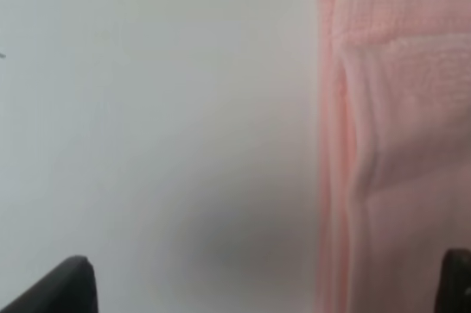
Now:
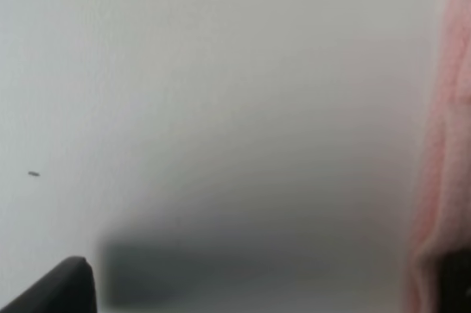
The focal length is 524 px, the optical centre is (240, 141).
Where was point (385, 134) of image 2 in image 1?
[291, 61]
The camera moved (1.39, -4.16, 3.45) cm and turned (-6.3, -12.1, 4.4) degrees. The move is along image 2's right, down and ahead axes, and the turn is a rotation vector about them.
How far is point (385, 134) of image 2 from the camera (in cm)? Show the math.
Match in image 1: (291, 61)
Lens distortion: small
Corrected for the turn = (291, 61) rotated by (6.3, 12.1, -4.4) degrees = (400, -13)
Disparity in y = -13 - 134 = -147 px
Pixels from centre = -13 - 141 = -154 px
Depth = (focal length * move down - pixels from centre * move ahead) / disparity = (524 * (-4.16) - (-154) * 3.45) / (-147) = (-2179.84 - (-531.3)) / (-147) = -1648.54 / (-147) = 11.2 cm
